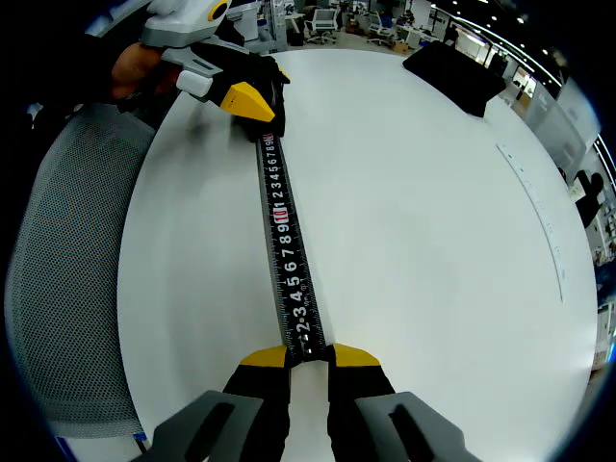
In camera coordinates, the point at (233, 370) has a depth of 5 in.
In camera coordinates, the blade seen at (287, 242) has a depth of 5 in.
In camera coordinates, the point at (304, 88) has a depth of 10 in.
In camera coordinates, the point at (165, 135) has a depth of 9 in.
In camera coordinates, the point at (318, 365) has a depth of 5 in.
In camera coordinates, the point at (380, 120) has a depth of 8 in.
